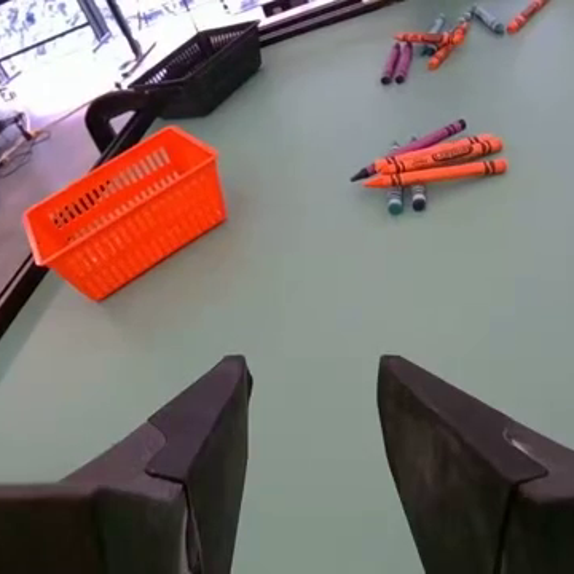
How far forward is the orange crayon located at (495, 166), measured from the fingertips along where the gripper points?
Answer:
around 25.1 cm
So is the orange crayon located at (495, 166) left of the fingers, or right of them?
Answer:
right
